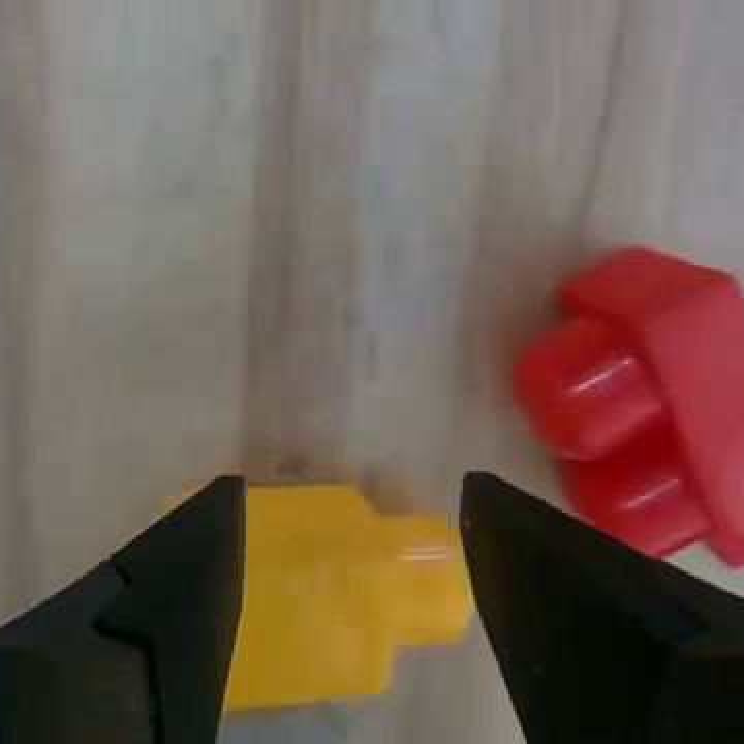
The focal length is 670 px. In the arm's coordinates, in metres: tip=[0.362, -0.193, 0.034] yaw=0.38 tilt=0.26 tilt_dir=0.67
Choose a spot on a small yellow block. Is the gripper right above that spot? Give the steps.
Small yellow block: pixel (333, 600)
Going straight down, the gripper lands at: (294, 425)
Error right in the image ≈ 0.000 m
Error up in the image ≈ -0.022 m
Image right, in the arm's axes = (cos(yaw), sin(yaw)) = (cos(0.38), sin(0.38)) = (0.929, 0.371)
Image up, in the arm's axes = (-sin(yaw), cos(yaw)) = (-0.371, 0.929)
Move = error right × image right + error up × image up = 0.000 × (0.929, 0.371) + (-0.022) × (-0.371, 0.929) = (0.008, -0.020) m
Target = tip + move = (0.362, -0.193) + (0.008, -0.020) = (0.370, -0.213) m
Length of the move = √(0.008² + (-0.020)²) = 0.022 m
Lined up (within 0.02 m)? 0.022 ≥ 0.02, so no
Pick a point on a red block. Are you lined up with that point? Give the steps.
Red block: pixel (664, 414)
Going straight down, the gripper lands at: (294, 425)
Error right in the image ≈ 0.063 m
Error up in the image ≈ 0.007 m
Image right, in the arm's axes = (cos(yaw), sin(yaw)) = (cos(0.38), sin(0.38)) = (0.929, 0.371)
Image up, in the arm's axes = (-sin(yaw), cos(yaw)) = (-0.371, 0.929)
Move = error right × image right + error up × image up = 0.063 × (0.929, 0.371) + 0.007 × (-0.371, 0.929) = (0.056, 0.030) m
Target = tip + move = (0.362, -0.193) + (0.056, 0.030) = (0.418, -0.163) m
Length of the move = √(0.056² + 0.030²) = 0.064 m
Lined up (within 0.02 m)? 0.064 ≥ 0.02, so no
